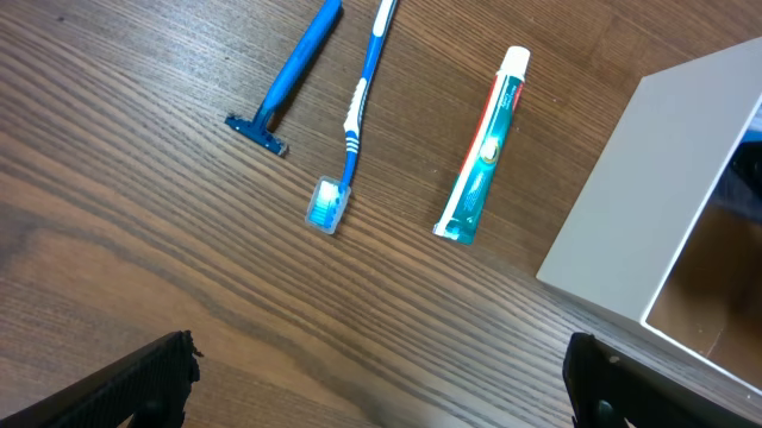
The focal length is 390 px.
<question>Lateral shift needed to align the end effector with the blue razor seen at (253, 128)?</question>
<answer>85 mm to the left</answer>
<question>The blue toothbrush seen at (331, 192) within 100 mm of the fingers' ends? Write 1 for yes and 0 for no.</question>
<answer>0</answer>
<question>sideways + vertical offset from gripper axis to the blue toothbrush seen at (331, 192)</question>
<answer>34 mm to the left and 29 mm down</answer>
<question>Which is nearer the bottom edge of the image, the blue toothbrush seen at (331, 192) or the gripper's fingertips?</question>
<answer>the gripper's fingertips</answer>
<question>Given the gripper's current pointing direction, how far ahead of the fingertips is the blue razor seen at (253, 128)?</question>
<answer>about 184 mm</answer>
